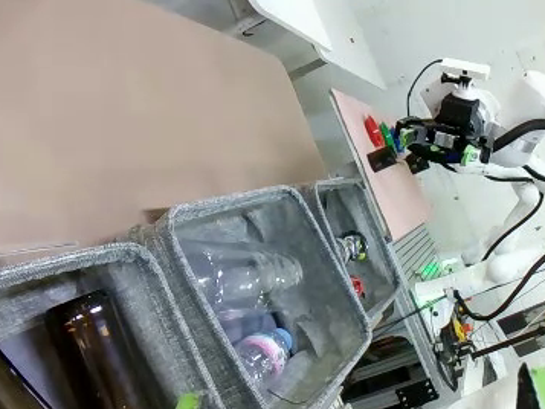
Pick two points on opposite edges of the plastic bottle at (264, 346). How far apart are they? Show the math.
Actual span ≈ 4.8 cm
Edge pixels: (256, 332), (280, 372)
Span in pixels = √((280 - 256)² + (372 - 332)²) = 47 px
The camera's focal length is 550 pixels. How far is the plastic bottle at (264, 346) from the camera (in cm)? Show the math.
Depth = focal length × actual span / span in pixels = 550 × 4.8 / 47 = 56.2 cm
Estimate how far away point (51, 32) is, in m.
0.48
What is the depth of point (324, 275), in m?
0.70
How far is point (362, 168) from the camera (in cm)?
204.4
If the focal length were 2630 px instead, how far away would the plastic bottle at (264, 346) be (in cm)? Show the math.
Depth = focal length × actual span / span in pixels = 2630 × 4.8 / 47 = 268.6 cm
